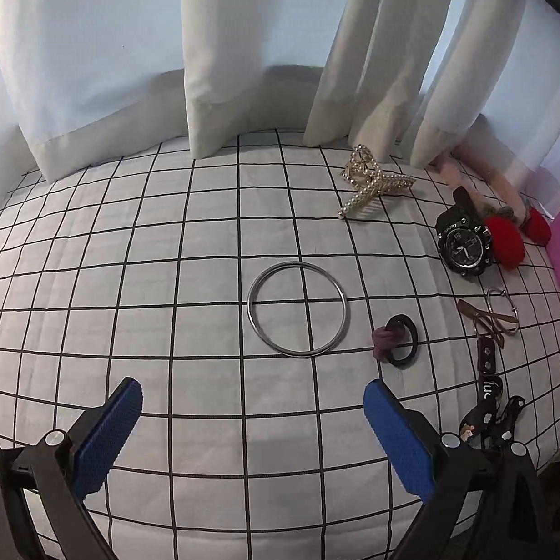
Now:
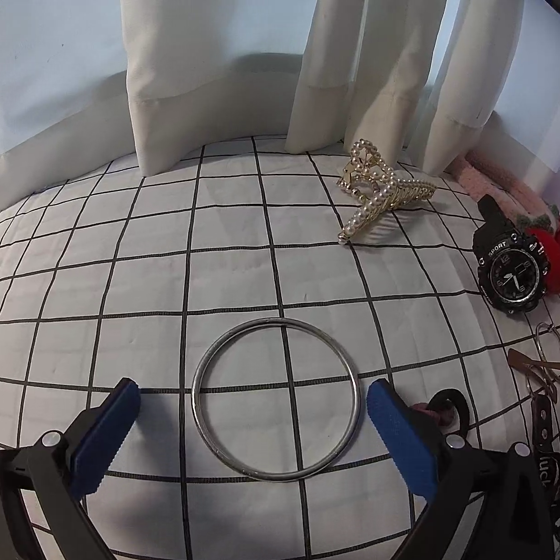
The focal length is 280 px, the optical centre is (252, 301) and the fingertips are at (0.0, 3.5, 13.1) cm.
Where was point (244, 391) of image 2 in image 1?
[278, 304]
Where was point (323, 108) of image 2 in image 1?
[333, 114]
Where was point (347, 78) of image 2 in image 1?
[354, 91]
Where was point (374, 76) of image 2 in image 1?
[375, 92]
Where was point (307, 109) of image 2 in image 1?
[321, 116]
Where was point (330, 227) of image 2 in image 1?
[333, 206]
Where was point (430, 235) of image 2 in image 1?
[405, 215]
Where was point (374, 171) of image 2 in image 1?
[368, 167]
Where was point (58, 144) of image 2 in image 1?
[116, 128]
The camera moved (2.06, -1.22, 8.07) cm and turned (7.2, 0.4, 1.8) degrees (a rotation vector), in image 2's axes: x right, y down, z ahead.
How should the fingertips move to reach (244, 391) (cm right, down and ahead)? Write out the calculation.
Match in image 1: (278, 304)
Lens distortion: too large to triangulate
Estimated depth: about 11.3 cm
Right of the camera: about -0.3 cm
Down from the camera: about 3.8 cm
From the fingertips = (right, down, depth) - fingertips = (-0.3, 3.8, 11.3) - (0.0, 3.5, 13.1) = (-0.3, 0.3, -1.8) cm
Between the fingers? yes
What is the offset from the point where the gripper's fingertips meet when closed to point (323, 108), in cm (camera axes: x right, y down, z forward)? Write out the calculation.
Match in image 1: (333, 114)
Lens distortion: too large to triangulate
Estimated depth: about 18.2 cm
Right of the camera: about 5.7 cm
Down from the camera: about -15.6 cm
From the fingertips = (right, down, depth) - fingertips = (5.7, -15.6, 18.2) - (0.0, 3.5, 13.1) = (5.7, -19.1, 5.1) cm
Between the fingers? no
